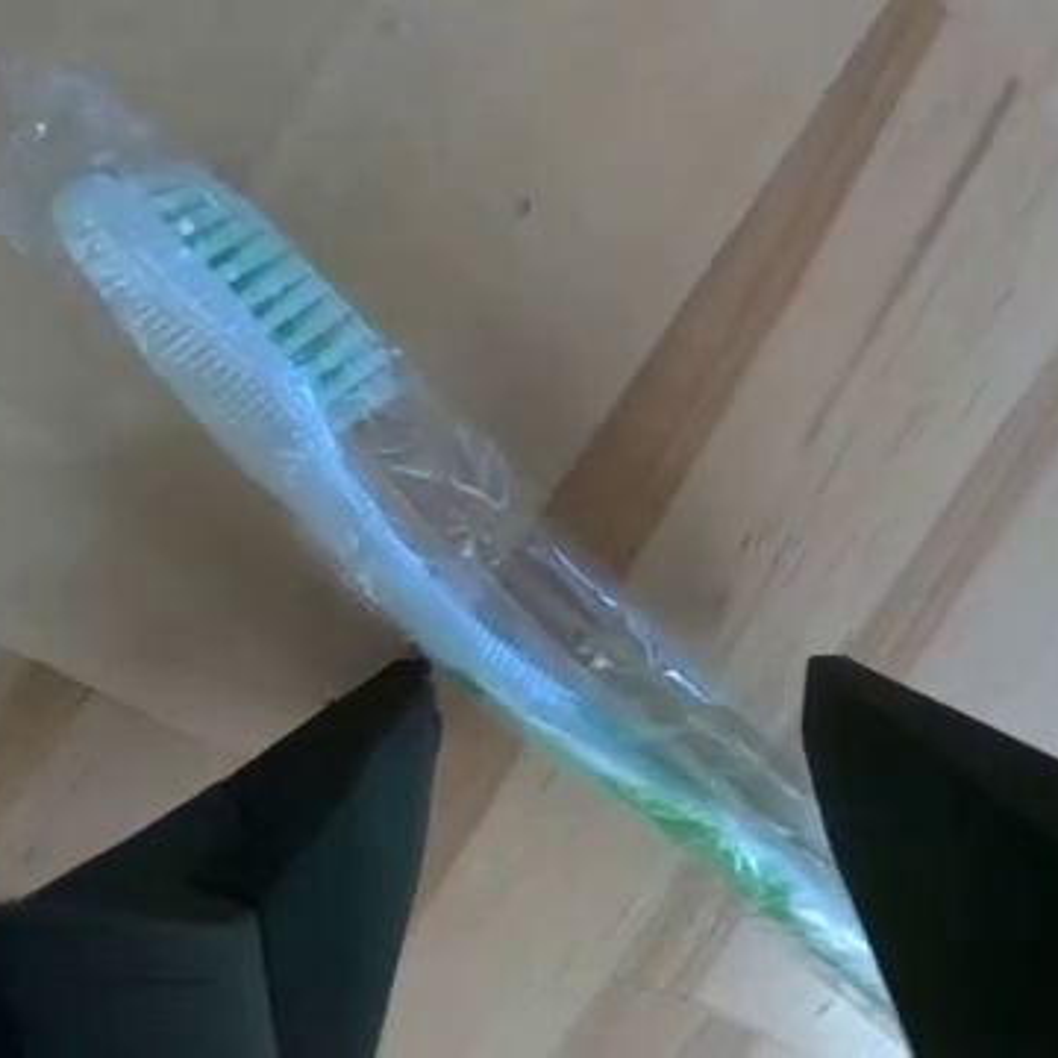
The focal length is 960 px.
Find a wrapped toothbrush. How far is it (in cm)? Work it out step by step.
Location: (377, 504)
Edges: (387, 618), (514, 495)
Apparent span = sqrt((514 - 387)**2 + (618 - 495)**2) = 177 px
True span ~ 1.8 cm
Depth = focal length * true span / apparent span = 960 * 1.8 / 177 = 9.8 cm
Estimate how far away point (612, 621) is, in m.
0.104
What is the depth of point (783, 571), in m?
0.105
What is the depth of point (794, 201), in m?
0.093
